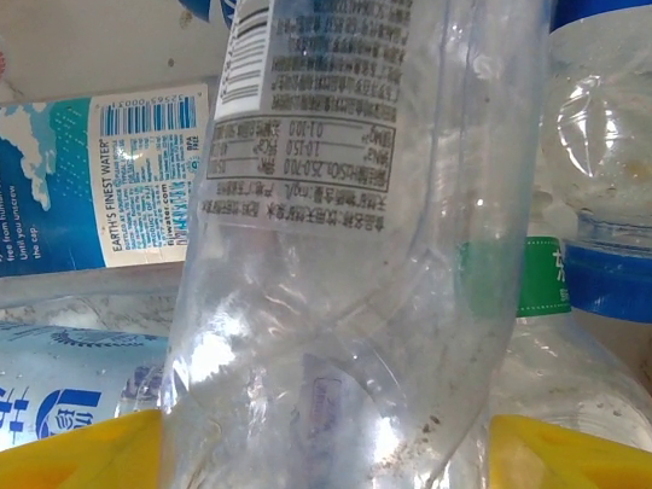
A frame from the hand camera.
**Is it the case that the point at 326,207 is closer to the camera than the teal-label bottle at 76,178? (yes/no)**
yes

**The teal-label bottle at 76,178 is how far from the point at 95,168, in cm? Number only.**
0.5

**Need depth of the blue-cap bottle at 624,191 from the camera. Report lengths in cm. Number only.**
11.6

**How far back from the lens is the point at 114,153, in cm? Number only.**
10.8

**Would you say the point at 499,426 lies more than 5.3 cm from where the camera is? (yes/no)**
yes

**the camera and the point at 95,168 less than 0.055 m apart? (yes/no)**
no

